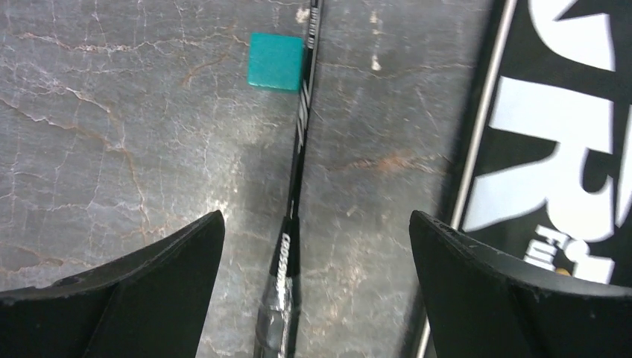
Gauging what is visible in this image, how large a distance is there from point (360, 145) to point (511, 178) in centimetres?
8.6

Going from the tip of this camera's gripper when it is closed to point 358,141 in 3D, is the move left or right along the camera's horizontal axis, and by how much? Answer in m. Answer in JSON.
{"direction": "right", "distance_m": 0.024}

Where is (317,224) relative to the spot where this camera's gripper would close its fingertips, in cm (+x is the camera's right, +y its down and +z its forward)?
(0.0, 0.8, 4.3)

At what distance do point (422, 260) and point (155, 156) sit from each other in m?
0.15

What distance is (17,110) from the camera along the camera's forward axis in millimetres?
174

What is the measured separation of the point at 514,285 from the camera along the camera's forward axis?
7.1 cm

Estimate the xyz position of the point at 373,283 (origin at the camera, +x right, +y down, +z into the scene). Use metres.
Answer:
(0.032, 0.064, 0.200)

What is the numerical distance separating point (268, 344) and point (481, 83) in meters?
0.19

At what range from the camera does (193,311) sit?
111 mm

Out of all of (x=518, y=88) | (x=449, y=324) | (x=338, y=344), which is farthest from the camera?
(x=338, y=344)

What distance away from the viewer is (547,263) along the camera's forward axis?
0.620ft

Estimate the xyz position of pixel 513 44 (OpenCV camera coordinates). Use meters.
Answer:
(0.100, -0.071, 0.167)

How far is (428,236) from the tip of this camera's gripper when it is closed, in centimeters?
5.1

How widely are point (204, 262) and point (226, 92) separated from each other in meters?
0.10

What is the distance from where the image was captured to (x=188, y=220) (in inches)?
7.42

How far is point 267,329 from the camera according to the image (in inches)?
7.20

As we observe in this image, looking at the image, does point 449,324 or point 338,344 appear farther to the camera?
point 338,344

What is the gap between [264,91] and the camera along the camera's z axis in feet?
0.58

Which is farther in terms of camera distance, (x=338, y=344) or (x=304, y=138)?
(x=338, y=344)

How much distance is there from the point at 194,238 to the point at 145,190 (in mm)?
94

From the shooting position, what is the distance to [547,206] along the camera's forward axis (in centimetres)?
18.3

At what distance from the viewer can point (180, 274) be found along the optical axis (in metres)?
0.10

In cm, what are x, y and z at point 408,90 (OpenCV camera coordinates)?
(4.9, -5.0, 18.2)

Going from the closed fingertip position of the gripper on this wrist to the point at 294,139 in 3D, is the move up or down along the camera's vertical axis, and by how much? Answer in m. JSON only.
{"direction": "up", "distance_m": 0.042}

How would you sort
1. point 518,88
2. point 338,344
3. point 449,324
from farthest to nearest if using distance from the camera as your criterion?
point 338,344 > point 518,88 > point 449,324

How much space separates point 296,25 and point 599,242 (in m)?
0.21
